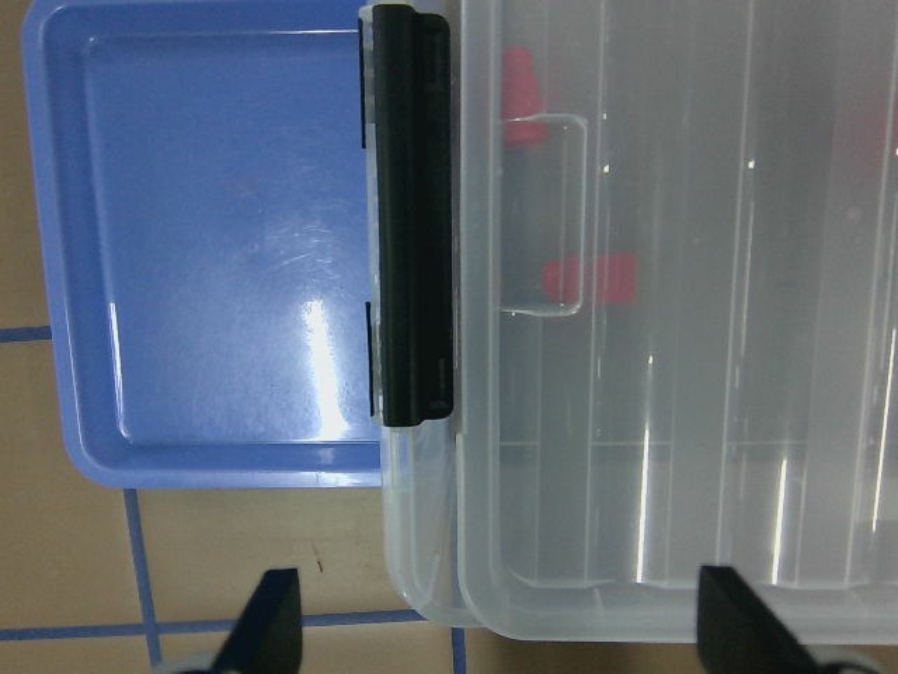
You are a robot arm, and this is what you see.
The gripper-frame move from the fingertips to the latch at (414, 211) is 2.9cm to the left, 10.0cm up and 13.1cm forward.
